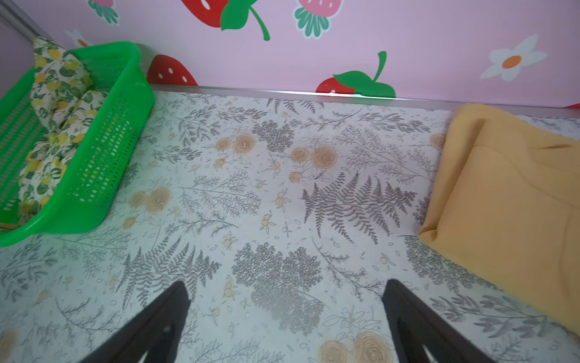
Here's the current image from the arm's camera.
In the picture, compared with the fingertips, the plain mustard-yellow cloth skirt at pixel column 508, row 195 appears higher.
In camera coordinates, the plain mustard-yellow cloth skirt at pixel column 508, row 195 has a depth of 238mm.
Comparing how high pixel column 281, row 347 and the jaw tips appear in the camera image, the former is lower.
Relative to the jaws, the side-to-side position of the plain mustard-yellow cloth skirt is 258mm right.
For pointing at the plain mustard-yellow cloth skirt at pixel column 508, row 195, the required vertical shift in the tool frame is down.
